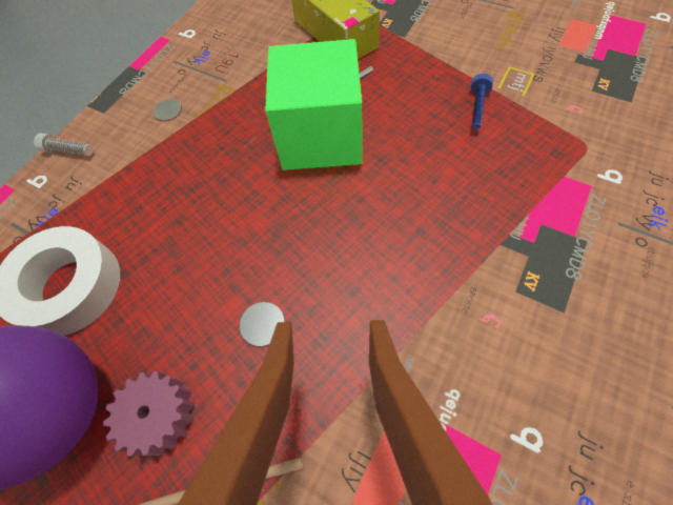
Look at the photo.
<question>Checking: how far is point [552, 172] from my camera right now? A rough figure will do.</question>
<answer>0.25m</answer>
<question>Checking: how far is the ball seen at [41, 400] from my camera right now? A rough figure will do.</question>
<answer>0.16m</answer>
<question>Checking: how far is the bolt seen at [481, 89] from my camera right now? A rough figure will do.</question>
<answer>0.27m</answer>
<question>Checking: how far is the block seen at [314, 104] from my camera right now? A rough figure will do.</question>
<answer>0.22m</answer>
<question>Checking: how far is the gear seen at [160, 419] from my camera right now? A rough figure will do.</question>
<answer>0.19m</answer>
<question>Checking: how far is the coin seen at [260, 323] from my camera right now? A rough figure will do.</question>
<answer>0.22m</answer>
